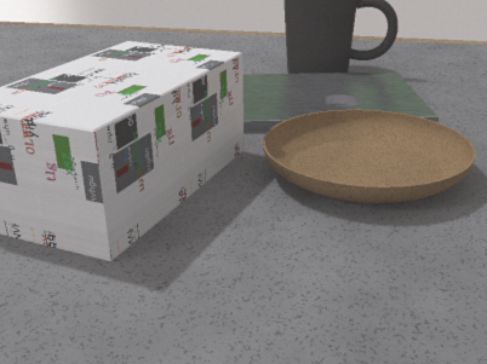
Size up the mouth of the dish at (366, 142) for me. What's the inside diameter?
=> roughly 13.3 cm
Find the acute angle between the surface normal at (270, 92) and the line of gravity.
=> roughly 0 deg
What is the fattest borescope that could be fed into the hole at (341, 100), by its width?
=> roughly 3.2 cm
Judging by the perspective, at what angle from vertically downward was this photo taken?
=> roughly 65 deg
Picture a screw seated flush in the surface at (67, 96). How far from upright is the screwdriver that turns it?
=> roughly 0 deg
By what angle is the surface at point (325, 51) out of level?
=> roughly 86 deg
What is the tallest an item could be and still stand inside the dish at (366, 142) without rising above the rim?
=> roughly 1.8 cm
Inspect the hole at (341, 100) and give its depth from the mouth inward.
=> roughly 0.8 cm
